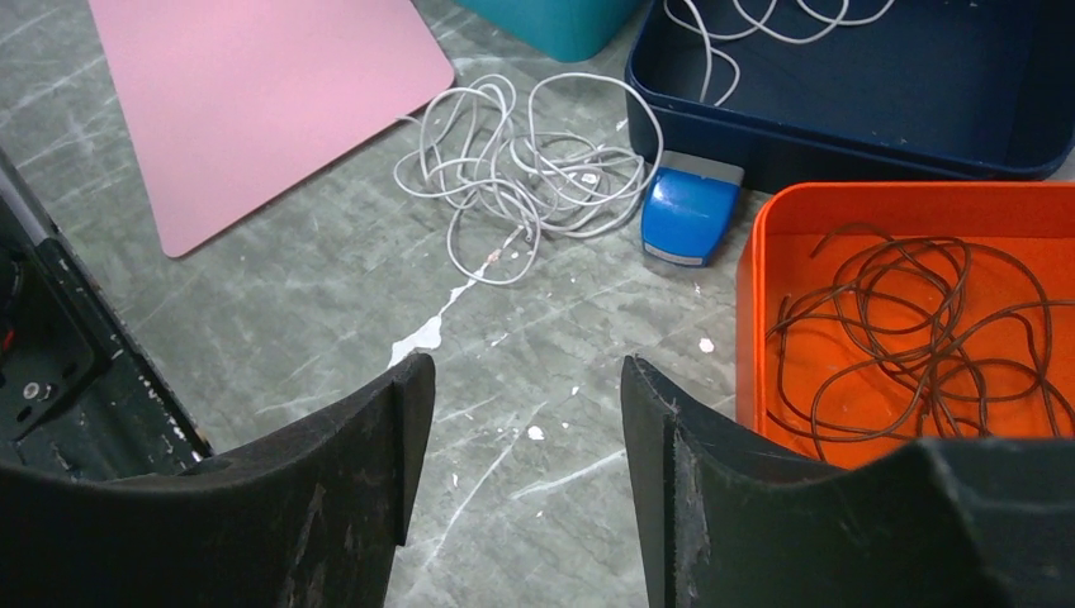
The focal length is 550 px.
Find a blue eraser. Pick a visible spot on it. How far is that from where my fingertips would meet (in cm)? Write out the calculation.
Where the fingertips would meet: pixel (526, 370), depth ~ 14.9 cm
Blue eraser: pixel (688, 205), depth ~ 27.0 cm
Ahead = object depth - fingertip depth = 27.0 - 14.9 = 12.1 cm
Right of the fingertips ~ 7.5 cm
Down from the fingertips ~ -6.6 cm
Total distance = sqrt(ahead**2 + right**2 + down**2) = sqrt(12.1**2 + 7.5**2 + (-6.6)**2) = 15.7 cm
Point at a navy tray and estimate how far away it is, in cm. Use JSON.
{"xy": [927, 95], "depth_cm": 28.4}
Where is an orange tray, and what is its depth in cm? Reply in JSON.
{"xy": [1005, 215], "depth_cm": 23.4}
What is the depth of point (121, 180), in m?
0.38
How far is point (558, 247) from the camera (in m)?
0.30
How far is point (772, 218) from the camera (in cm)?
24.8
